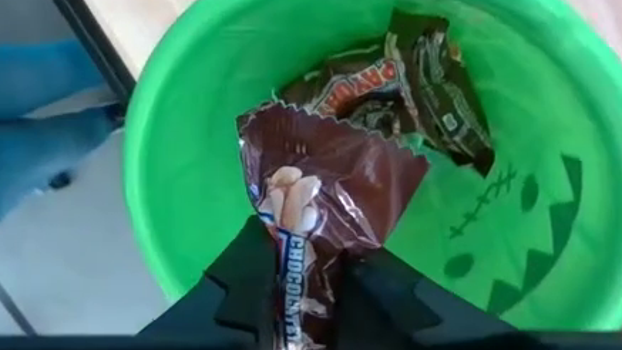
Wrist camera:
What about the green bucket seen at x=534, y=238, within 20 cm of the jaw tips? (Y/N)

Y.

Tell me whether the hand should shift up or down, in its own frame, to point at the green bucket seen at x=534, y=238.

Down.

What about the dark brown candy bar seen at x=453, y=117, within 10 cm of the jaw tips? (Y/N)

N.

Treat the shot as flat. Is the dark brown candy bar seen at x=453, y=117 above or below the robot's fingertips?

Above.

